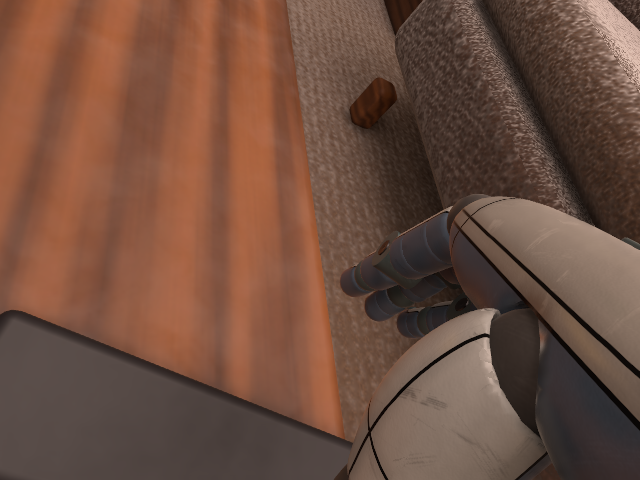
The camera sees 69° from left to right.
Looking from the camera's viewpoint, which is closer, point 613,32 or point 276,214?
point 276,214

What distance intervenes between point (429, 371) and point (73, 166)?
27.0cm

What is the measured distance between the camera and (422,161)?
164.8cm

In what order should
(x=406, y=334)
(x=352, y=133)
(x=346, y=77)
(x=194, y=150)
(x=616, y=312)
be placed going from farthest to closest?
(x=346, y=77) → (x=352, y=133) → (x=194, y=150) → (x=406, y=334) → (x=616, y=312)

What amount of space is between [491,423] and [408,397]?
0.57 inches

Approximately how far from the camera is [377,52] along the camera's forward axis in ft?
6.174

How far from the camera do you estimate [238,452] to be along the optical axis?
0.235 m

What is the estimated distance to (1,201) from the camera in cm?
24.7

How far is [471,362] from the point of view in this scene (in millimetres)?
77

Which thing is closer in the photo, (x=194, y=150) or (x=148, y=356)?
(x=148, y=356)

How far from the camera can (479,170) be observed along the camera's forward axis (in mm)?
949

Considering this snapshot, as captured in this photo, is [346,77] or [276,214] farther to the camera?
[346,77]

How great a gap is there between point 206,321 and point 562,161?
868mm

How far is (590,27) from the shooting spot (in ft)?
2.905

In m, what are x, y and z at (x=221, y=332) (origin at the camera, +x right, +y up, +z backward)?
(-0.060, -0.056, -0.282)

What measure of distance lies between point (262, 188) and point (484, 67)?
0.837 m

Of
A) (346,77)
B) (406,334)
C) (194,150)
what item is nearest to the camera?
(406,334)

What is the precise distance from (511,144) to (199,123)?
72.6 centimetres

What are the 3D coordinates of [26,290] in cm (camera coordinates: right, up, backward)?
(-14.8, -2.5, -23.3)

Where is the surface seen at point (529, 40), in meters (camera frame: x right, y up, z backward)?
(0.432, 0.411, -0.955)

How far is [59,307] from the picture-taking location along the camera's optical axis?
238 millimetres

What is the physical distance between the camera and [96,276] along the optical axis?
256 millimetres

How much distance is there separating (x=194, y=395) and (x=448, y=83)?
1.018m
